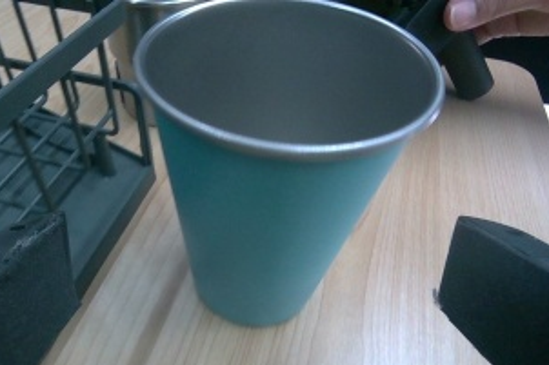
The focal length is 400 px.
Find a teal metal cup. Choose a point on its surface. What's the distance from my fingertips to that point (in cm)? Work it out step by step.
Where the fingertips would meet: at (253, 244), depth ≈ 11.4 cm
Teal metal cup: at (293, 88), depth ≈ 15.0 cm
Forward = object depth - fingertip depth = 15.0 - 11.4 = 3.6 cm
Right of the fingertips ≈ 1.8 cm
Down from the fingertips ≈ -5.7 cm
Total distance = sqrt(forward^2 + right^2 + down^2) = sqrt(3.6^2 + 1.8^2 + (-5.7)^2) = 7.0 cm
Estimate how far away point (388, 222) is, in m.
0.222
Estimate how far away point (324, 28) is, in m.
0.134
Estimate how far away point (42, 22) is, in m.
0.371
